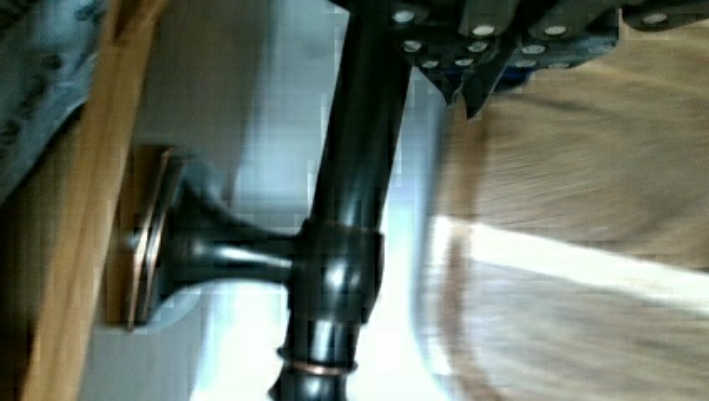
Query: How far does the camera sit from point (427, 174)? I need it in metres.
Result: ~0.223 metres
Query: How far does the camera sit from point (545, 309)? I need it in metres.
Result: ~0.217 metres
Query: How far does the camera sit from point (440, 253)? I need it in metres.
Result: ~0.220 metres
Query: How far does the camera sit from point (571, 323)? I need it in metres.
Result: ~0.217 metres
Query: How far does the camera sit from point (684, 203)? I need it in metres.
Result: ~0.219 metres
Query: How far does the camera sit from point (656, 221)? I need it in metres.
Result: ~0.219 metres
